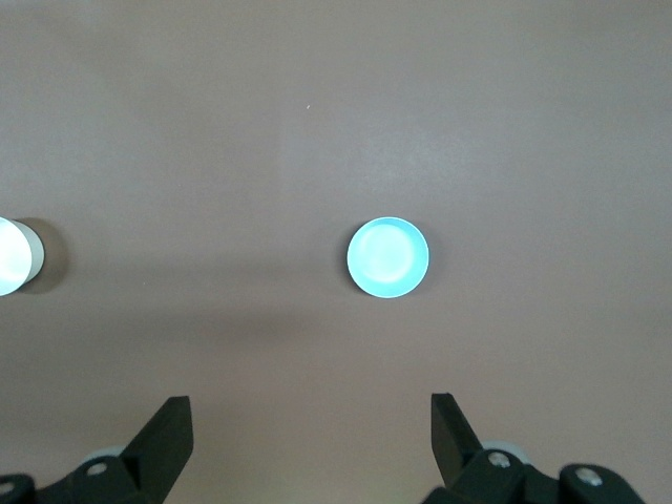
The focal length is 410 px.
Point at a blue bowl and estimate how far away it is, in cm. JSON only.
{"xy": [389, 257], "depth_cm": 63.6}
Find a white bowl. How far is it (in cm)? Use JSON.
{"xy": [12, 257], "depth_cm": 59.5}
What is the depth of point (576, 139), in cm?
62.3
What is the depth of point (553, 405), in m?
0.681
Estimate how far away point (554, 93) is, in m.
0.613
